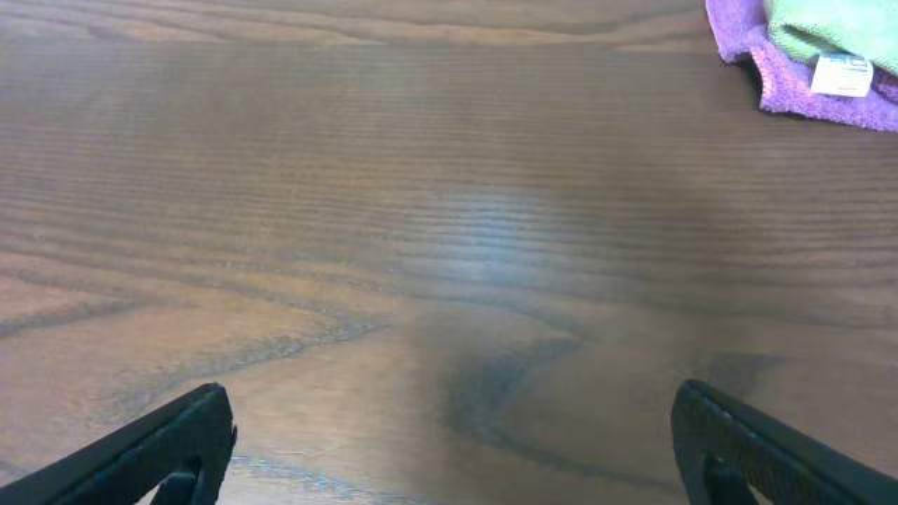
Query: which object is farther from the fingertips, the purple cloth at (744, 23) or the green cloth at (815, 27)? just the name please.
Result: The purple cloth.
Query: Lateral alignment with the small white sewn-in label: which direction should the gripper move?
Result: Right.
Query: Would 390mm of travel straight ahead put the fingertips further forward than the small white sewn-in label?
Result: Yes.
